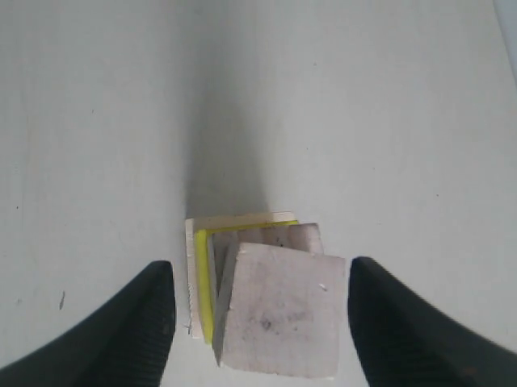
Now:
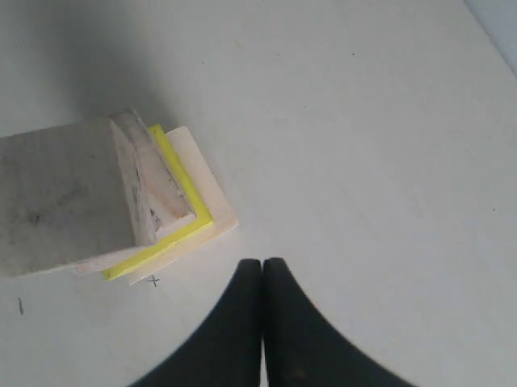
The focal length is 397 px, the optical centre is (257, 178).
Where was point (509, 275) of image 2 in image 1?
out of view
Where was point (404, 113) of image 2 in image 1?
[463, 264]
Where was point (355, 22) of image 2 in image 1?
[449, 168]
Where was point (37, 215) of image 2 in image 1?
[269, 322]
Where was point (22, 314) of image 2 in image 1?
[60, 309]
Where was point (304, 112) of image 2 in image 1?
[378, 227]
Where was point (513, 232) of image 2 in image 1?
out of view
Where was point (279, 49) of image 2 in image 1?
[376, 164]
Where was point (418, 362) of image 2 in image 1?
out of view
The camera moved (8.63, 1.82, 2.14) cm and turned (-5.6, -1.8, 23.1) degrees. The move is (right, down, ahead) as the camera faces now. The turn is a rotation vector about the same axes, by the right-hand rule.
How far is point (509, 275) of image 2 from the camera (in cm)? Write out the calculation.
In image 1: out of view, so can't triangulate
Depth ≈ 35.5 cm
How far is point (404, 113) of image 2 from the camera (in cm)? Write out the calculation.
In image 1: (463, 264)
Lens distortion: small
Without the rotation = (463, 264) rotated by (5.6, 1.8, -23.1) degrees = (487, 136)
Parallax in x = 487 - 404 = 83 px
Pixels from centre = 487 - 257 = 230 px
Depth = (focal length · move right - pixels from centre · move ahead) / parallax = (397 · 8.63 - 230 · 2.14) / 83 = (3426.11 - 492.2) / 83 = 2933.91 / 83 = 35.3 cm
